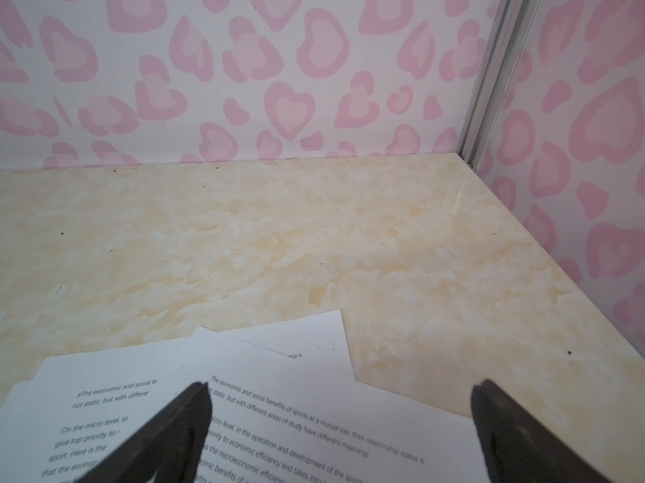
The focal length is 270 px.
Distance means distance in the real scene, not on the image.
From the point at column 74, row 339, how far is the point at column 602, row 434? ~0.365 m
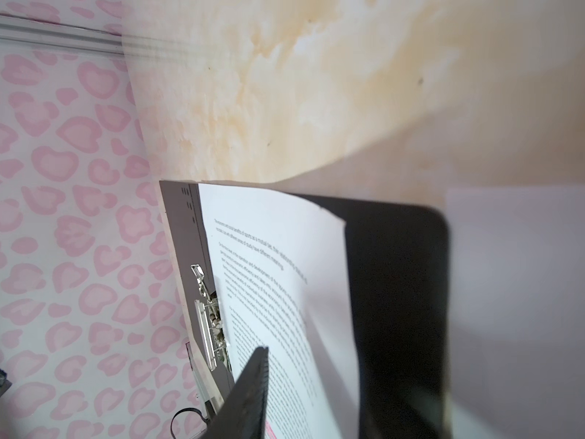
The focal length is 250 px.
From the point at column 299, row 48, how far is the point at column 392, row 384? ~0.113 m
